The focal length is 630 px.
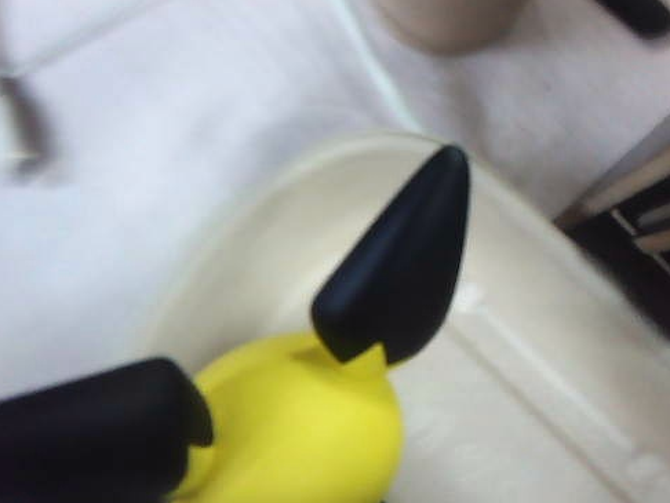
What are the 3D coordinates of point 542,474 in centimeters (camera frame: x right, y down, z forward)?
(6.1, 6.5, 18.3)

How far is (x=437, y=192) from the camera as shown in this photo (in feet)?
0.247

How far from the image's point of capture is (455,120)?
0.200 meters

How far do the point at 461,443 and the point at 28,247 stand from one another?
152mm

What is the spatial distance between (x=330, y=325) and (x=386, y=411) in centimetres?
2.0

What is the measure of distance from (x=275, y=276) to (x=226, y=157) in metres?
0.050

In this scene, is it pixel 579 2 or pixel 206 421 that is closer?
pixel 206 421

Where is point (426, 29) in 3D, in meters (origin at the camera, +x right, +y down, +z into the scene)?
(0.027, -0.065, 0.183)

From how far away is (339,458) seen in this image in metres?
0.081

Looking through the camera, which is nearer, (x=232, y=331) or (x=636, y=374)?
(x=636, y=374)

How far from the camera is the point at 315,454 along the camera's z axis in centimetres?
7.9

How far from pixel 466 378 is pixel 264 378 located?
11.9cm

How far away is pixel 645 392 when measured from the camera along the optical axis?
0.152 meters

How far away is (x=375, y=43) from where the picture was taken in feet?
0.676

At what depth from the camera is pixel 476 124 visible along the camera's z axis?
19.9 cm

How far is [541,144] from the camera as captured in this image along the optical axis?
0.196m

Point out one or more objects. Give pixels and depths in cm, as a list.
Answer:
- mouse doll [297, 458]: 7.8 cm
- paper box [552, 471]: 18.3 cm
